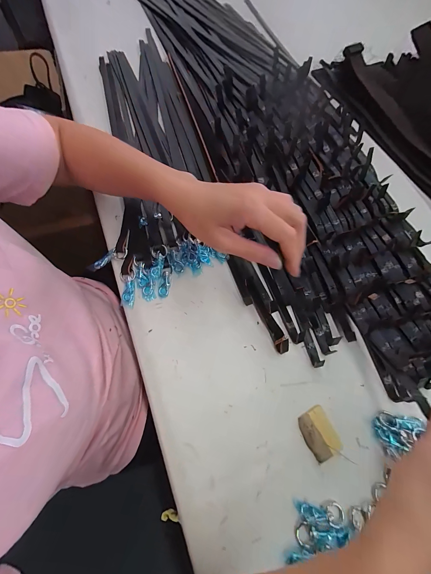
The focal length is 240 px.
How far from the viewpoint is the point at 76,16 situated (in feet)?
2.102

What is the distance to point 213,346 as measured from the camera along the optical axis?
33.6 cm

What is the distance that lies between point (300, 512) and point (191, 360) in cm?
21.1

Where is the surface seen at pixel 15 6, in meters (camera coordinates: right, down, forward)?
(-1.129, -1.587, 1.369)

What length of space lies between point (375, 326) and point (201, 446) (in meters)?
0.285

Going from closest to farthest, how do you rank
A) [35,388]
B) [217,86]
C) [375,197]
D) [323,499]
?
[35,388], [323,499], [375,197], [217,86]

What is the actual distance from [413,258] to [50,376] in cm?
51.3

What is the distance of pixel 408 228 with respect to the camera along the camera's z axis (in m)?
0.400

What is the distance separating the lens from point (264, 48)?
1.706 feet

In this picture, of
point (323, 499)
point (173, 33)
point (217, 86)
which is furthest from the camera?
point (173, 33)

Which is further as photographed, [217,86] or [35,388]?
[217,86]

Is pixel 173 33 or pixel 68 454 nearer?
pixel 68 454

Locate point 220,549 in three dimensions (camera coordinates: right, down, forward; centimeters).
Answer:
(0.5, 28.4, 26.1)

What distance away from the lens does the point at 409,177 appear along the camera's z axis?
0.461 m

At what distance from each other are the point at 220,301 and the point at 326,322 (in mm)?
155

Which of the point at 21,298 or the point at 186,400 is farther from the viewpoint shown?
the point at 186,400

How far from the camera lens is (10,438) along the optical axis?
185 mm

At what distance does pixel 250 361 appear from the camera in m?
0.331

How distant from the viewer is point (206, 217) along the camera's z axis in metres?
0.243

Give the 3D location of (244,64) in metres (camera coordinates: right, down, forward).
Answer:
(0.061, -0.461, 0.501)

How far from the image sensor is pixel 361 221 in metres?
0.390

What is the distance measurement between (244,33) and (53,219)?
0.656 m

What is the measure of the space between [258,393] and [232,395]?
33mm
